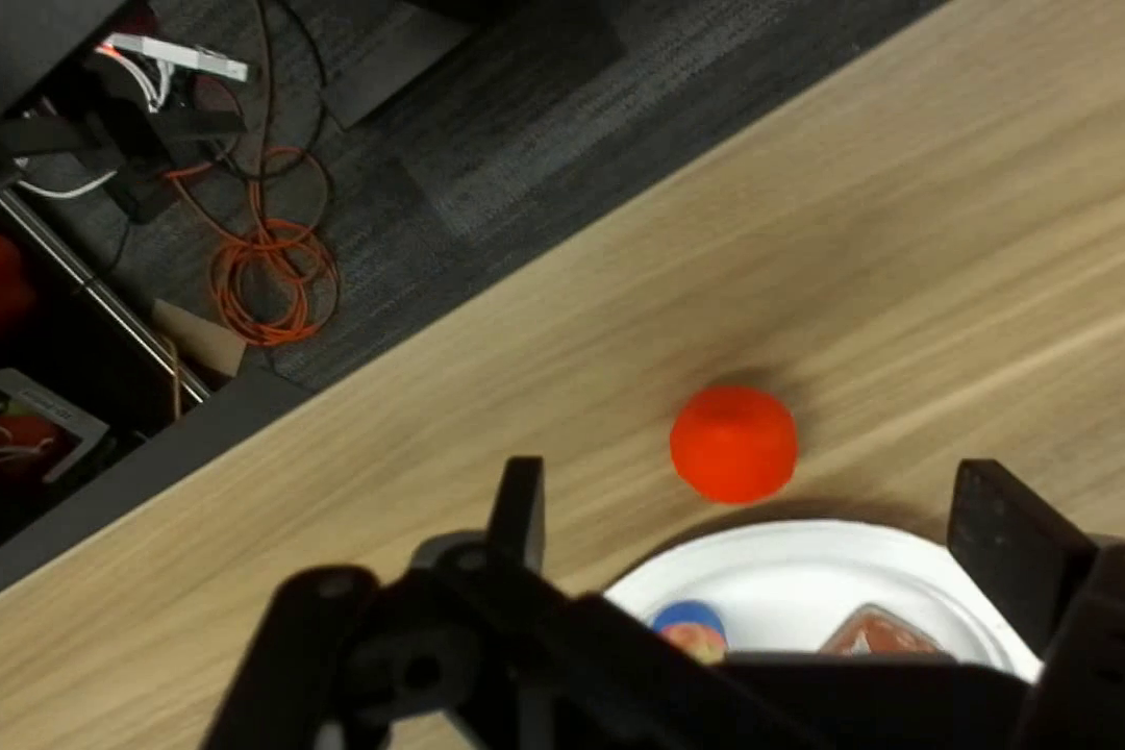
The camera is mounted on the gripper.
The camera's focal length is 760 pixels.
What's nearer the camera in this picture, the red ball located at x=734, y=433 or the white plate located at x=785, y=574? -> The red ball
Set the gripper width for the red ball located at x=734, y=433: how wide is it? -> 4.3 centimetres
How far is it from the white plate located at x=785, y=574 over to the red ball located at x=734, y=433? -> 9.4 centimetres
